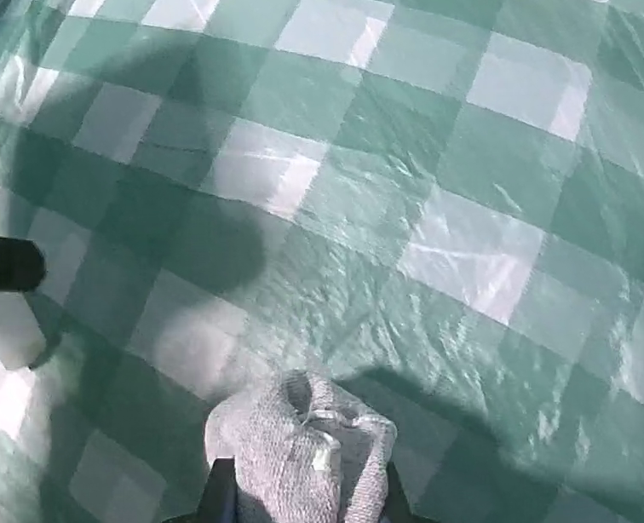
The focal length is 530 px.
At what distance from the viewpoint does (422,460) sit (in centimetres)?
13.3

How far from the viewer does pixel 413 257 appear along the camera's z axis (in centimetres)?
14.7

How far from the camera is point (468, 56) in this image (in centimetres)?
15.6

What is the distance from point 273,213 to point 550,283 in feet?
0.276

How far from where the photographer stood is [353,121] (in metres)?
0.161

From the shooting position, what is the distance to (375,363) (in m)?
0.143

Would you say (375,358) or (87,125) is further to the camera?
(87,125)

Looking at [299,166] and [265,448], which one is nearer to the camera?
[265,448]

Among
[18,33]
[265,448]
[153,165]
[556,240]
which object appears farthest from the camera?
[18,33]

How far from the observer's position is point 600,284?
130mm

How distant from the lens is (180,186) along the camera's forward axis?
0.571 ft

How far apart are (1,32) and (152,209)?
177mm

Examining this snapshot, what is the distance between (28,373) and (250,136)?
0.122 m

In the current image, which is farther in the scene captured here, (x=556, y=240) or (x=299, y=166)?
(x=299, y=166)

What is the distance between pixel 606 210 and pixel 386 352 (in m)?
0.076

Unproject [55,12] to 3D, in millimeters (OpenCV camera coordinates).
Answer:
(-131, -132, 221)

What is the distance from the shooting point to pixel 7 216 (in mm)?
198

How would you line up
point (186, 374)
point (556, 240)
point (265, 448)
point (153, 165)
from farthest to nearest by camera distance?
point (153, 165) > point (186, 374) > point (556, 240) > point (265, 448)

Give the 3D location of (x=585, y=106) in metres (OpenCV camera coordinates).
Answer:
(0.080, -0.050, 0.142)

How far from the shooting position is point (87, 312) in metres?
0.174

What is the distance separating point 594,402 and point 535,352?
22 millimetres

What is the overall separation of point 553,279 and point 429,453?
0.192ft

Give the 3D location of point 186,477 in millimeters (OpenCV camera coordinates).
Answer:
(-42, 67, 150)
